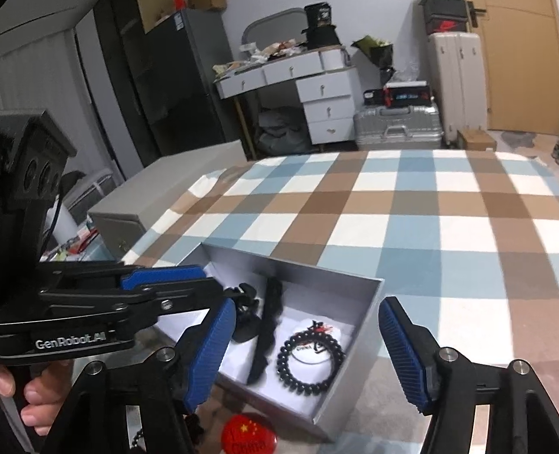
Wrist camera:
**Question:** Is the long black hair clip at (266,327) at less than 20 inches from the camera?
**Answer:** yes

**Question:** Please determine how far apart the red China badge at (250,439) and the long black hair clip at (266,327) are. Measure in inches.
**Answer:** 3.8

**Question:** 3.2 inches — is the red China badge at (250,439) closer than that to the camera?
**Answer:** no

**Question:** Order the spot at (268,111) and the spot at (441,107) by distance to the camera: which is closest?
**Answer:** spot at (441,107)

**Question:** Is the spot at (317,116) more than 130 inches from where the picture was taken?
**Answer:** no

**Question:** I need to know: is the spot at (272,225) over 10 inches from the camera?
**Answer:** yes

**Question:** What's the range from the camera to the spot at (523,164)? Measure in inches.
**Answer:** 11.9

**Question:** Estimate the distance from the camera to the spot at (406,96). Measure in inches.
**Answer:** 43.9

